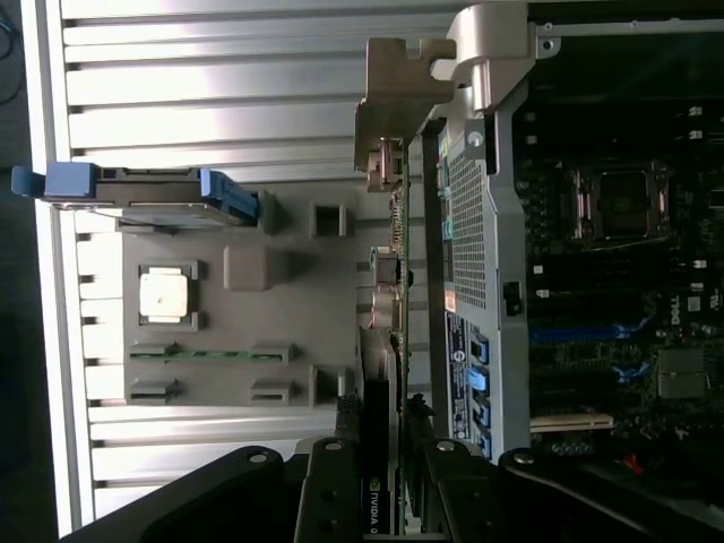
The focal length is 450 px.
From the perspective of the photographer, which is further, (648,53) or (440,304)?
(440,304)

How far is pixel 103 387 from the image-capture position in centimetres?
42.3

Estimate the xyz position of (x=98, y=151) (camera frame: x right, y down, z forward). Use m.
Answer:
(-0.248, -0.119, 0.418)

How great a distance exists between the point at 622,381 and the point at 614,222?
0.472 feet

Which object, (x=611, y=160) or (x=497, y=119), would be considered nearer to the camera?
(x=497, y=119)

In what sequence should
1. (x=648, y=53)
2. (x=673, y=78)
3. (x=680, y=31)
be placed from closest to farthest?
(x=680, y=31) < (x=648, y=53) < (x=673, y=78)

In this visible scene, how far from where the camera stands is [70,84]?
0.416 m

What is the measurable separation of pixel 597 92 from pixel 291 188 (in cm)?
28.2

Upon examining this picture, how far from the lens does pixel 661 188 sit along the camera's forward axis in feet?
1.311

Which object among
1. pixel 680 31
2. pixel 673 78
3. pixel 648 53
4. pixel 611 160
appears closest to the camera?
pixel 680 31

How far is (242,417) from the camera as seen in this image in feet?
1.391

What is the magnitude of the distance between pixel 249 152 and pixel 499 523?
39.9cm

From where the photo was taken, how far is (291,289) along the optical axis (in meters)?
0.415

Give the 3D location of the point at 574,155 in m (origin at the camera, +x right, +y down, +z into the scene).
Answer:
(0.193, -0.110, 0.400)

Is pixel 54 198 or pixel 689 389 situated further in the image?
pixel 689 389

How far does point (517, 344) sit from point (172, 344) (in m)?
0.306

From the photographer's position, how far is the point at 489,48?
0.826ft

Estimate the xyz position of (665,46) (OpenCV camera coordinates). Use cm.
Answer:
(19.5, -14.7, 28.2)

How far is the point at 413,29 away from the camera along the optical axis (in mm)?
415

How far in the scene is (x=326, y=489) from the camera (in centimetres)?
8.6

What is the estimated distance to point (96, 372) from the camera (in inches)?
16.64

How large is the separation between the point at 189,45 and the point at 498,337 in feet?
1.256

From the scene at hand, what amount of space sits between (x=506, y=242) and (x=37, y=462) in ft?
5.075
